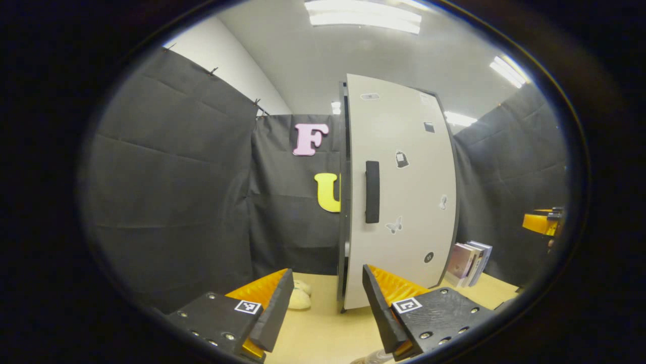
Which object, pixel [251, 245] or pixel [274, 111], has more distance to the camera? pixel [274, 111]
Tell me the distance between the camera and pixel [444, 233]. Answer in mm. 412
What distance separates pixel [331, 232] from the camera? Answer in mm. 1101
Taking pixel [405, 263] as the closer one, how much farther is pixel [394, 80]? Answer in mm. 1559
Distance of pixel [254, 143] from the lens? Answer in mm. 1278
Pixel [331, 232] is how far from pixel [394, 80]? Answer in mm. 2804
